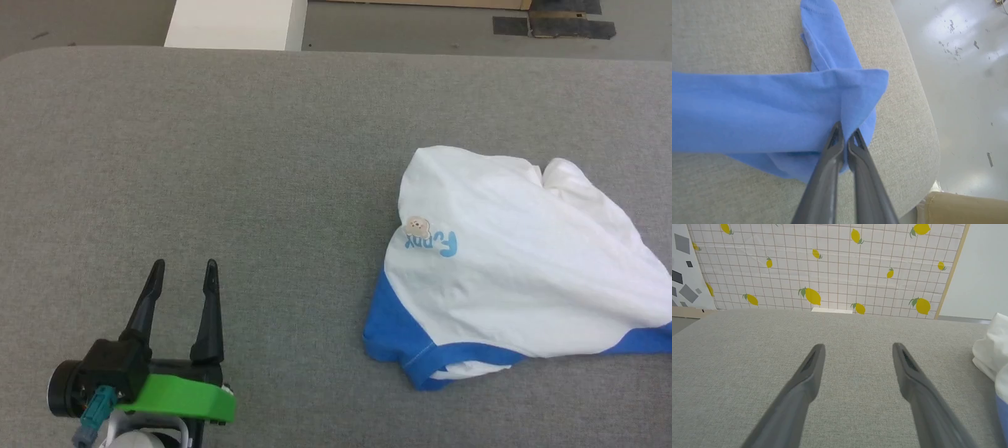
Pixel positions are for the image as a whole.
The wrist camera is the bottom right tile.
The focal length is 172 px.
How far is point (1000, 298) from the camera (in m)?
1.033
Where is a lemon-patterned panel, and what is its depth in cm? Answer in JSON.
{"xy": [839, 261], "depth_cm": 80.9}
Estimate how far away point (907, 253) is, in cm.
77.9
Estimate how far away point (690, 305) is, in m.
0.971
